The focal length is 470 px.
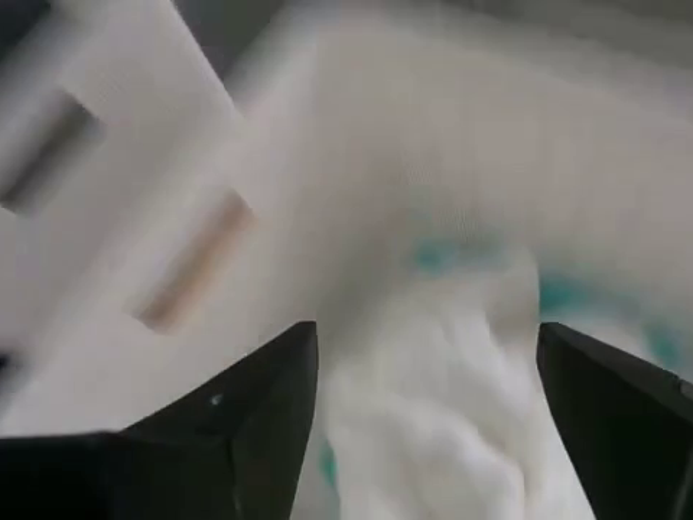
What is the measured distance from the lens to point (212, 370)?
293mm

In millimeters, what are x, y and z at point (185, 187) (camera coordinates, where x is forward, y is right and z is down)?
(227, -74, -34)

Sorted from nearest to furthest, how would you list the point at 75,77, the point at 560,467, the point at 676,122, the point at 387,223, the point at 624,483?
the point at 624,483, the point at 676,122, the point at 560,467, the point at 75,77, the point at 387,223

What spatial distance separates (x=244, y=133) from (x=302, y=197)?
0.203 feet

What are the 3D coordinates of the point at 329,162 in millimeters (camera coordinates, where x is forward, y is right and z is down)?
(295, -9, -60)

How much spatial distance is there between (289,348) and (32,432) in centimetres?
18.7

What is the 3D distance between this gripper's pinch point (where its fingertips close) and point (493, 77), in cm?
15.2

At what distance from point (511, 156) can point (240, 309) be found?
17.9cm

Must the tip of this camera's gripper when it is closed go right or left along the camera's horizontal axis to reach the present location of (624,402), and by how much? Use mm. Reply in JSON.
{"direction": "right", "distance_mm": 23}

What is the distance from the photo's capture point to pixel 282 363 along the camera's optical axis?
0.084 m

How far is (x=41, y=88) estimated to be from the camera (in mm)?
294

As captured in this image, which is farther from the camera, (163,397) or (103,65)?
(103,65)

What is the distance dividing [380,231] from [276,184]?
0.125 metres

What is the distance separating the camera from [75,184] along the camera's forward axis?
342mm

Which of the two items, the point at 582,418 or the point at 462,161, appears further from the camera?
the point at 462,161

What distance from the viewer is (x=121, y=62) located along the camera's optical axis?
1.074ft

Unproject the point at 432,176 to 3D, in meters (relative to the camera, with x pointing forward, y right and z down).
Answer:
(0.315, 0.058, -0.056)

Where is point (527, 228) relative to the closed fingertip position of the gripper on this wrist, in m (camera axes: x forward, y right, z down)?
(0.170, 0.089, -0.038)

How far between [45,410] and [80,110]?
0.195m

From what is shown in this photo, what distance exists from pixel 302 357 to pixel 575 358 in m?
0.052

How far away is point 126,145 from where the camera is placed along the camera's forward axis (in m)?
0.359

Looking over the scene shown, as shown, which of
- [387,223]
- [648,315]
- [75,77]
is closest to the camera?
[648,315]

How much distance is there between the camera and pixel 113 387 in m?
0.242

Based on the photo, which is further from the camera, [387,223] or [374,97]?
[387,223]

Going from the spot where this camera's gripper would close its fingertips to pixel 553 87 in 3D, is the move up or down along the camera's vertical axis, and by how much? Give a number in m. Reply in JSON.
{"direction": "up", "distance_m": 0.093}

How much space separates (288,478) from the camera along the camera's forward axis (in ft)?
0.282

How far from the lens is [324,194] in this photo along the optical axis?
11.97 inches
